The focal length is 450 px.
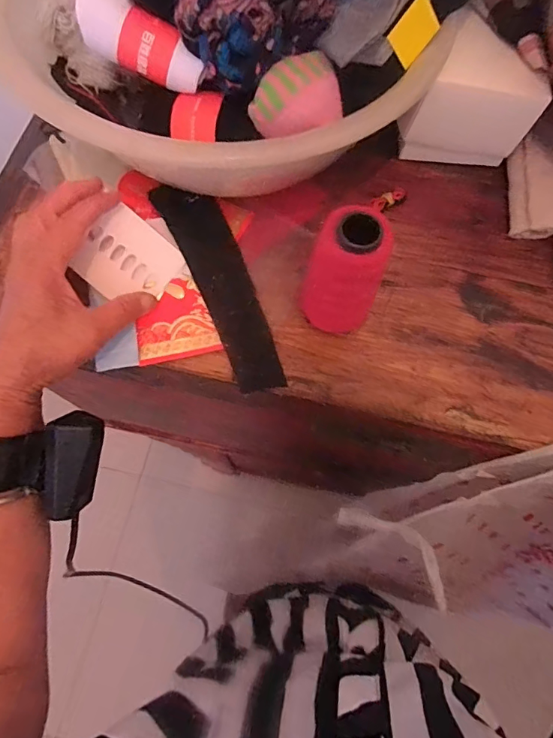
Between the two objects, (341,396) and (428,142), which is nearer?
(341,396)

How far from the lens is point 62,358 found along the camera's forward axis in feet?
0.991

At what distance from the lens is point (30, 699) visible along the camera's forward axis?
1.039ft

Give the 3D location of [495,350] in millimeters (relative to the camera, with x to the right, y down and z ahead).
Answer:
(170, -15, 341)

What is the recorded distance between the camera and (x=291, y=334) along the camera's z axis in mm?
342

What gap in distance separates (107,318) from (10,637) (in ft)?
0.710

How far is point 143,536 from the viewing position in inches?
49.78

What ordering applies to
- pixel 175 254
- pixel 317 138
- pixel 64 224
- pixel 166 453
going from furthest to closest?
pixel 166 453 > pixel 175 254 > pixel 64 224 > pixel 317 138

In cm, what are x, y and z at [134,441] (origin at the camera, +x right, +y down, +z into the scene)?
(-39.6, 19.7, 128.5)

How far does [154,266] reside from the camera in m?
0.347

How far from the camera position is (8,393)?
29.2 centimetres

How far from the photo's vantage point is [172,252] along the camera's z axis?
34.7cm

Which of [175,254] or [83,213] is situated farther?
[175,254]

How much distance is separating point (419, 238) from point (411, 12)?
159 mm

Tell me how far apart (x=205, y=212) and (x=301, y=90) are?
0.420 feet

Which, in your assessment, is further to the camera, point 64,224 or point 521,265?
point 521,265

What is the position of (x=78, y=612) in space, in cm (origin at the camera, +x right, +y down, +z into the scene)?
(-49.6, 60.6, 118.9)

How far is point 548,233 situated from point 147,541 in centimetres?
121.9

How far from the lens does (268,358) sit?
0.334 metres

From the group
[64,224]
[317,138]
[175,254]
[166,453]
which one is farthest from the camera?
[166,453]

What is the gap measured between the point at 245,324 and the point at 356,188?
0.551ft

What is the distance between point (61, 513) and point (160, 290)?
0.170 meters

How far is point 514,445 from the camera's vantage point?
0.324m
